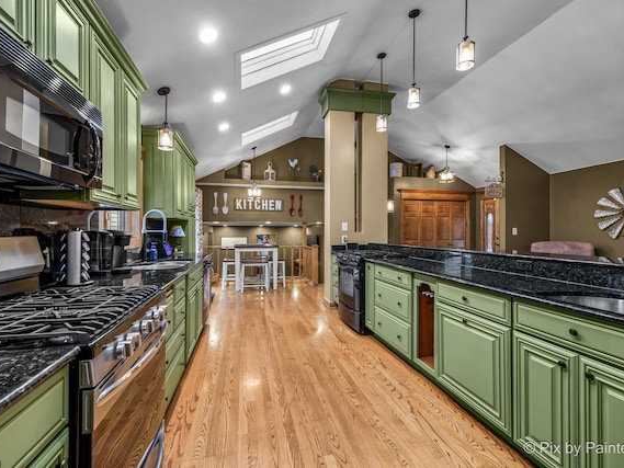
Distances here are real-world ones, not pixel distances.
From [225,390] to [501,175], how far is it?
20.5 ft

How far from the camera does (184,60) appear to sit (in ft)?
8.15

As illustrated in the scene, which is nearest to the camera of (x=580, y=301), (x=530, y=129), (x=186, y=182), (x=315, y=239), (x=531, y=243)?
(x=580, y=301)

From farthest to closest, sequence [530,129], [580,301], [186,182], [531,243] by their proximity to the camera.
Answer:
[531,243] → [530,129] → [186,182] → [580,301]

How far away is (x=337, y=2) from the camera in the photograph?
258cm

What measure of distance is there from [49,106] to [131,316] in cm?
81

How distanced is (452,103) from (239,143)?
3764 millimetres

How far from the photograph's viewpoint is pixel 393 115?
21.0ft

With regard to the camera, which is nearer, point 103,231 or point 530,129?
point 103,231

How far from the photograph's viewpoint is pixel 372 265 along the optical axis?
3.37 metres

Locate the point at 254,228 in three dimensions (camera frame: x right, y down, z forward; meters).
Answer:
(-1.44, -0.14, 7.77)

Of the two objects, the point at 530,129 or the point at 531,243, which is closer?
the point at 530,129

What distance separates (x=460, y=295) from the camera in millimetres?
2003

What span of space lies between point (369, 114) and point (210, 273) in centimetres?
338

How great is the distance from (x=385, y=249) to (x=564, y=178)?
13.9 ft

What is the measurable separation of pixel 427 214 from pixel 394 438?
7004 mm

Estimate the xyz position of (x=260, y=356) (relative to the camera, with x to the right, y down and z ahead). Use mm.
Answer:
(-478, 1127, 2839)

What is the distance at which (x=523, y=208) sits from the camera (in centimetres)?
616

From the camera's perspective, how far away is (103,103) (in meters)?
1.67

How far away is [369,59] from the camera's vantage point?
4.22m

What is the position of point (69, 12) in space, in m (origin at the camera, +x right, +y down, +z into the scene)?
(-1.08, -0.98, 1.34)

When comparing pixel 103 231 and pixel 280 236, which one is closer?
pixel 103 231

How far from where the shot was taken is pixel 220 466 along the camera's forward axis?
1.51 metres
